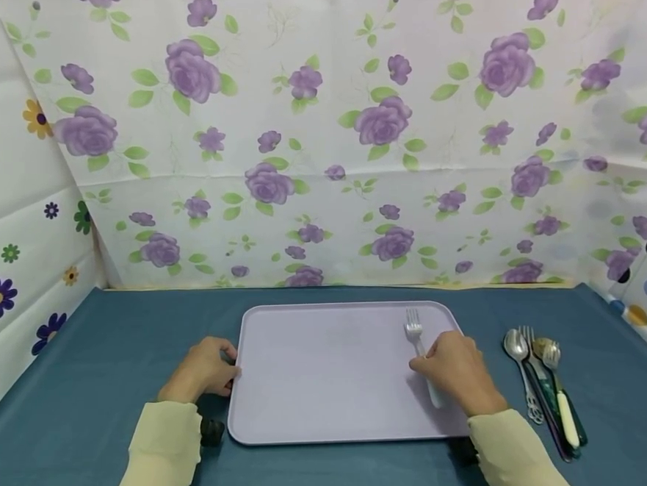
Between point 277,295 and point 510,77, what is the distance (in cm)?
56.3

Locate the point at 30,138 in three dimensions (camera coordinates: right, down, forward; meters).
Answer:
(-0.397, -0.157, 0.461)

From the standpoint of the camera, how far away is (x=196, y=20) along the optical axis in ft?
1.512

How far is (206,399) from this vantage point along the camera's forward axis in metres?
0.496

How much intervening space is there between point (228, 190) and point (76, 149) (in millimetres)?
232

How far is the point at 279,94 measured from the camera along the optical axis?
520 millimetres

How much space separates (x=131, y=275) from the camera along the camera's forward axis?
2.264 feet

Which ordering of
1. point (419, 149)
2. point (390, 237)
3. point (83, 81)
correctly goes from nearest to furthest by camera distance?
point (83, 81), point (419, 149), point (390, 237)

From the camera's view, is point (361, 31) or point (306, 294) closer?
point (361, 31)

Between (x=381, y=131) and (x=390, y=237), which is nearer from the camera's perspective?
(x=381, y=131)

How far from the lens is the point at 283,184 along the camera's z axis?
60.7 cm

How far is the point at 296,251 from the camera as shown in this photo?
2.292 feet

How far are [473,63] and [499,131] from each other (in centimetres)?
12.6

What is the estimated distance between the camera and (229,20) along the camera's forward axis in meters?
0.462

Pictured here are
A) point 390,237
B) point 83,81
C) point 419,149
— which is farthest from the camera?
point 390,237

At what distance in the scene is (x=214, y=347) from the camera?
1.606 feet

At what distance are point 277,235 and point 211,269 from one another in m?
0.160

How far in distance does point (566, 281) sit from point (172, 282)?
0.807 m

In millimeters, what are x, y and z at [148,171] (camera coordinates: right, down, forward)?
(-289, -131, 574)

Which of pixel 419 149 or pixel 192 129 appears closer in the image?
pixel 192 129

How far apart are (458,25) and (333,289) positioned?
527mm

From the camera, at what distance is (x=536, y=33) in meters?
0.511

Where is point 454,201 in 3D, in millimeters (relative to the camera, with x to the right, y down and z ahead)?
(233, -82, 661)
